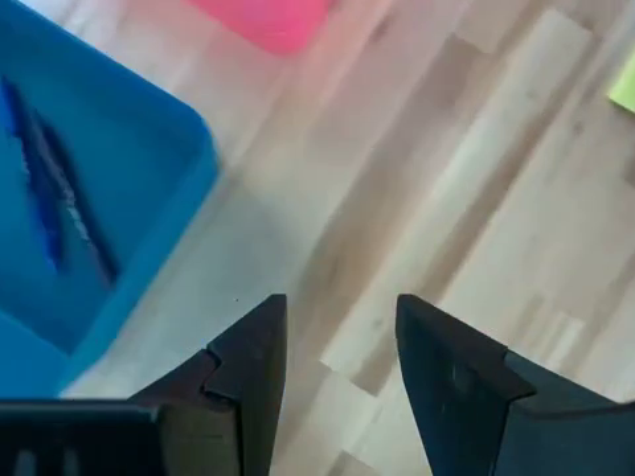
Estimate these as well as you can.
In this image, the yellow eraser at (631, 86) sits on the gripper's right.
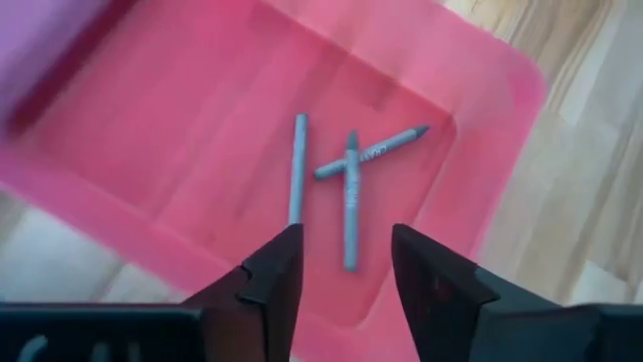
In this image, the grey crayon at (297, 175) sits on the gripper's left.
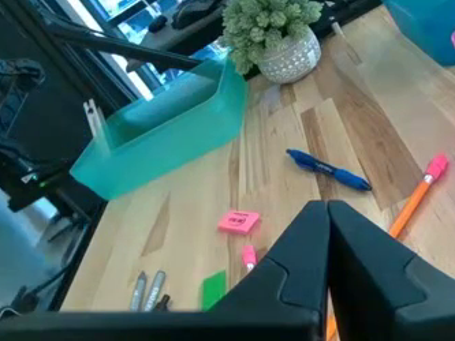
In this image, the pencil at (436, 167) sits on the gripper's right.
